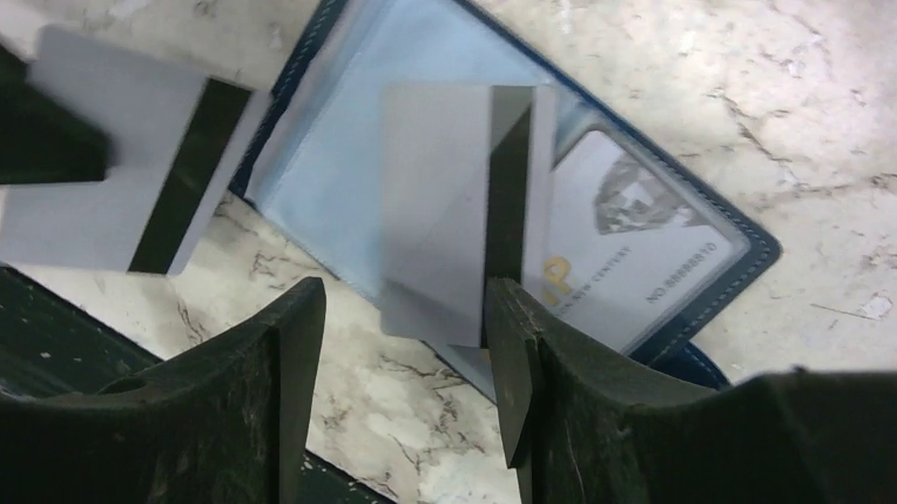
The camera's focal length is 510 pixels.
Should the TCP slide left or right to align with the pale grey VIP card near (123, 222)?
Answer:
Left
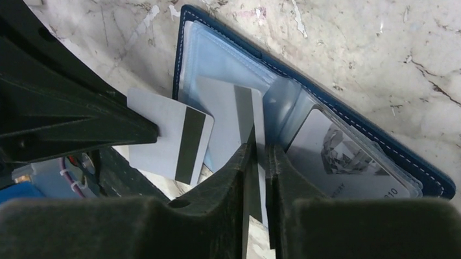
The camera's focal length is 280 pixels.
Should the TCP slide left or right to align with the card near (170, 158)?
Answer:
Left
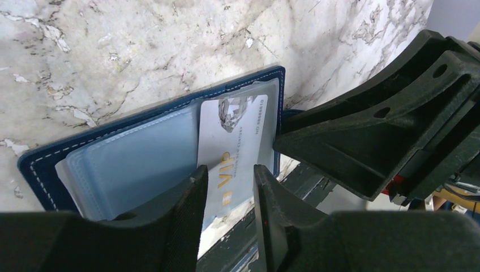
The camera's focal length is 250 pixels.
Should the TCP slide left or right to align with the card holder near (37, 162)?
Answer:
Left
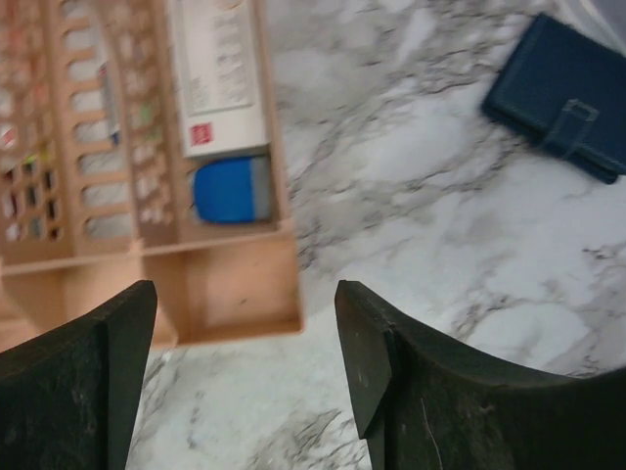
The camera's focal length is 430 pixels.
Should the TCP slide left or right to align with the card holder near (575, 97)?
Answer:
Right
